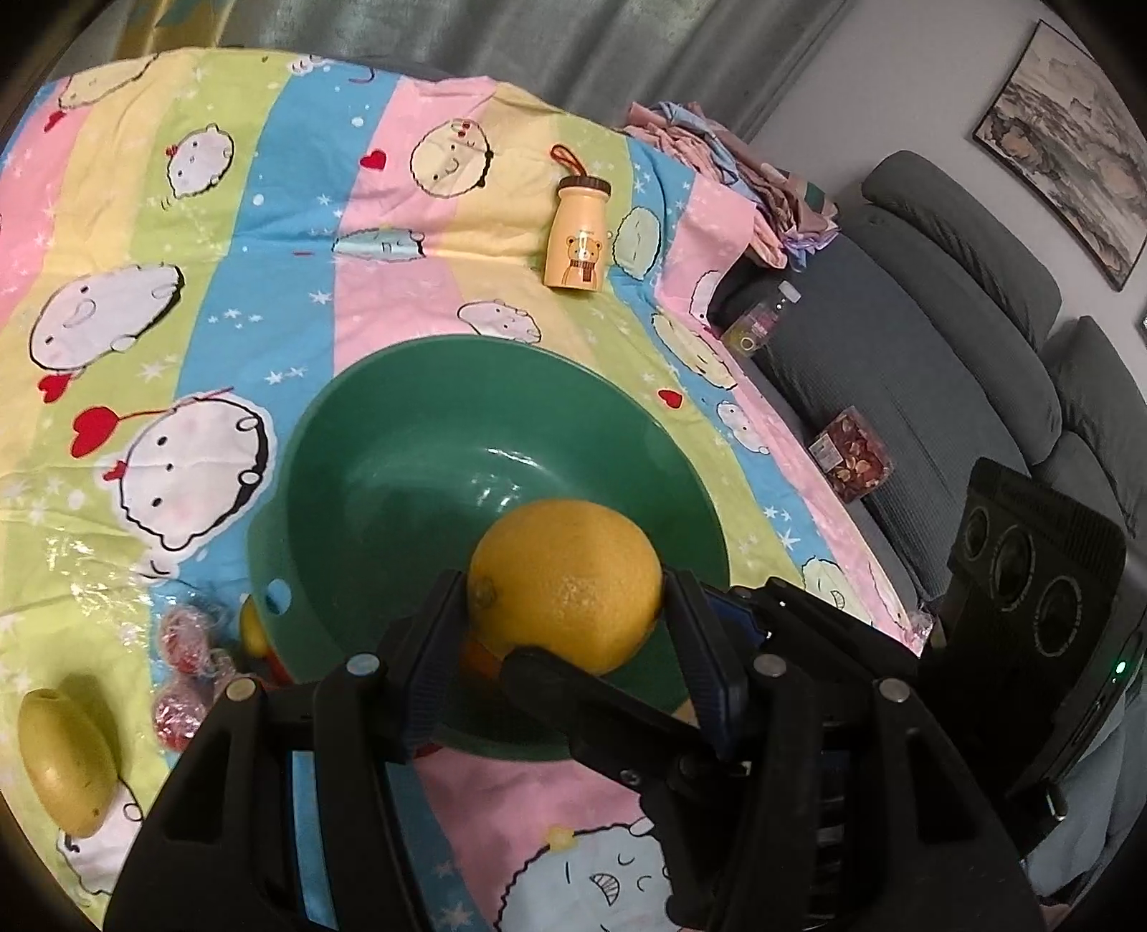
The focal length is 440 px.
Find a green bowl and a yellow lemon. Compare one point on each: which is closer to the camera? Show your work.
Green bowl: at (436, 435), depth ≈ 24.6 cm
Yellow lemon: at (563, 577), depth ≈ 10.1 cm
Compare the depths: 10.1 < 24.6
Closer to the camera: yellow lemon
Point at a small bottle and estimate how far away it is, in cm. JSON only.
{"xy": [579, 234], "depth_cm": 44.1}
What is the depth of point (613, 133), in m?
0.484
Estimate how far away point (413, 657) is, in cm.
8.0
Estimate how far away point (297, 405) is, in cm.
23.5
